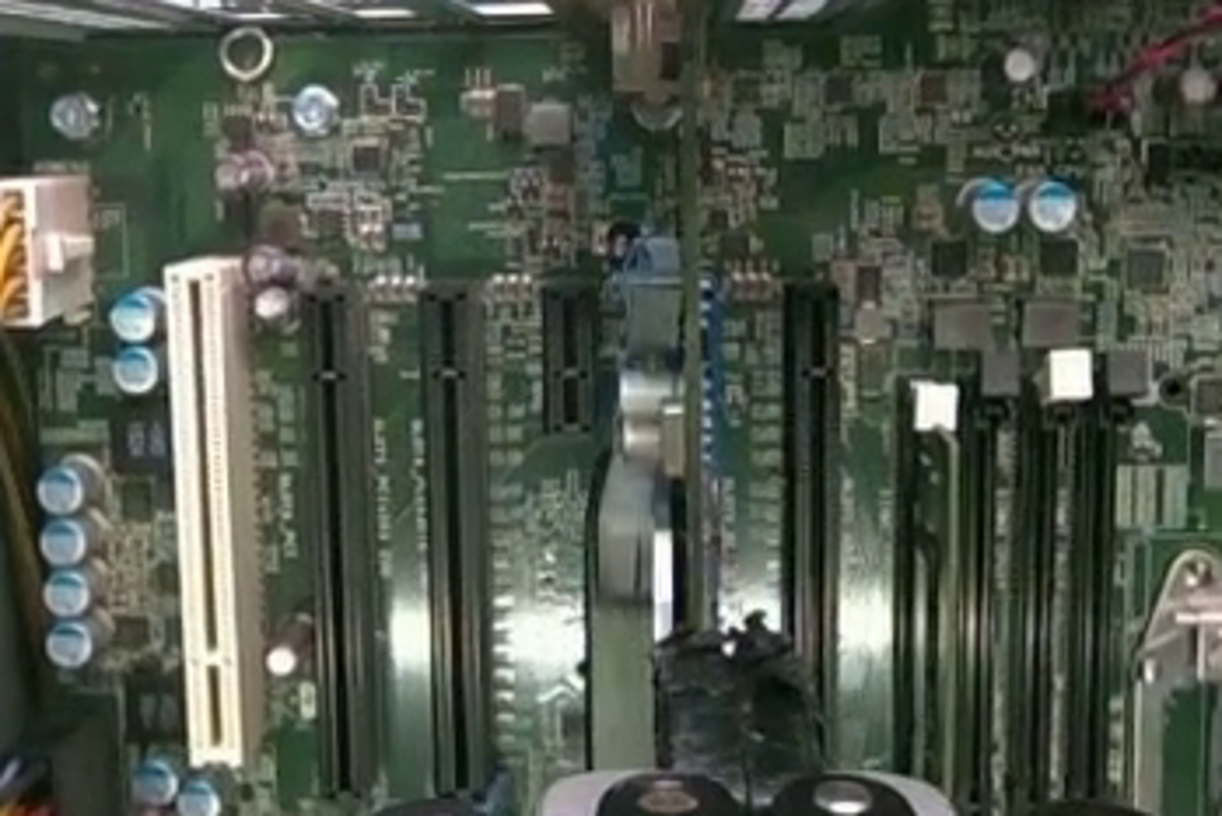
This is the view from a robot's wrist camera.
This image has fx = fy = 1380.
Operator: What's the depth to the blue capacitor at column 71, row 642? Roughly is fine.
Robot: 24 centimeters
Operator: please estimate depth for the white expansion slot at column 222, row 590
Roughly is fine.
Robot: 23 centimeters
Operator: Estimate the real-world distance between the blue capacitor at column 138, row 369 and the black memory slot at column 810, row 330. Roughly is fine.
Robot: 11 centimeters
